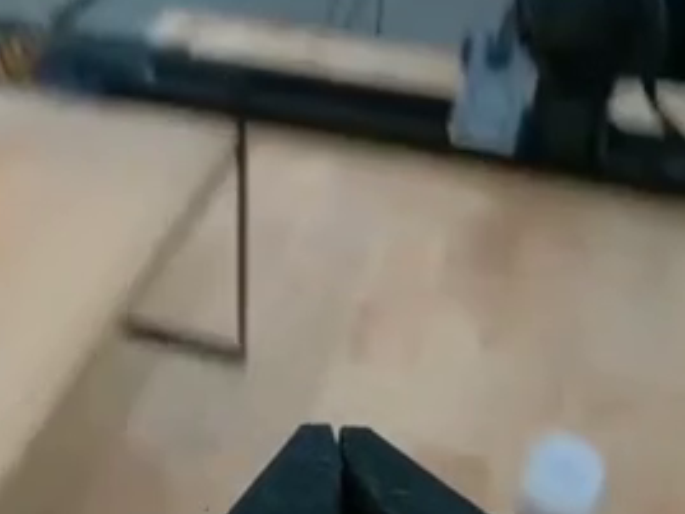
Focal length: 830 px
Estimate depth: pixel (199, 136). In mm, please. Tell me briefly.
381 millimetres from the camera.

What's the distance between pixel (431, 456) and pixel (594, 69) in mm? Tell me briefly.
About 313 millimetres.

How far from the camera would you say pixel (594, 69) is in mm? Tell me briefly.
598 millimetres, roughly.

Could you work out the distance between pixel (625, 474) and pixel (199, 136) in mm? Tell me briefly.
About 273 millimetres.

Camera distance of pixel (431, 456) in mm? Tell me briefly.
Maybe 427 millimetres.

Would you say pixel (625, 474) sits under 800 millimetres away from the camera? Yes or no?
Yes.

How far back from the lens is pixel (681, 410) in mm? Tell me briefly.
I'd estimate 469 millimetres.

